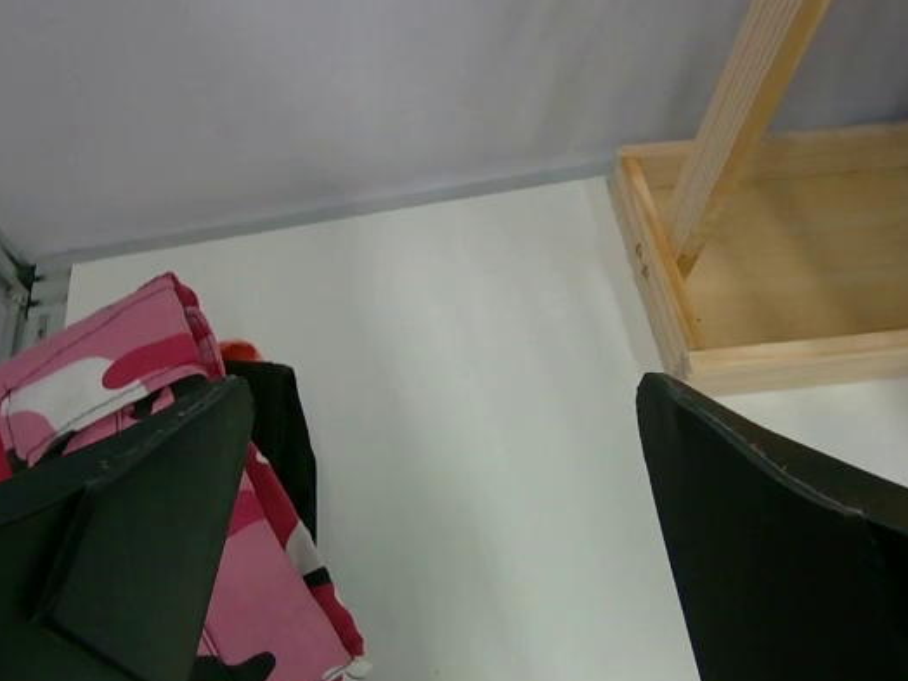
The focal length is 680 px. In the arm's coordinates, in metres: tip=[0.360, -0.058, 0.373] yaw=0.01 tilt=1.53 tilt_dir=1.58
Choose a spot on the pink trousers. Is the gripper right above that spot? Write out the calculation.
Pink trousers: pixel (99, 392)
Spot straight below the gripper: (460, 675)
Error right in the picture ≈ -0.167 m
Error up in the picture ≈ 0.086 m
Picture right, in the arm's axes = (cos(yaw), sin(yaw)) = (cos(0.01), sin(0.01)) = (1.000, 0.010)
Picture up, in the arm's axes = (-sin(yaw), cos(yaw)) = (-0.010, 1.000)
Move = error right × picture right + error up × picture up = -0.167 × (1.000, 0.010) + 0.086 × (-0.010, 1.000) = (-0.168, 0.084) m
Goal = tip + move = (0.360, -0.058) + (-0.168, 0.084) = (0.192, 0.026) m
Length of the move = √((-0.168)² + 0.084²) = 0.188 m
Lined up (within 0.02 m)? 0.188 ≥ 0.02, so no
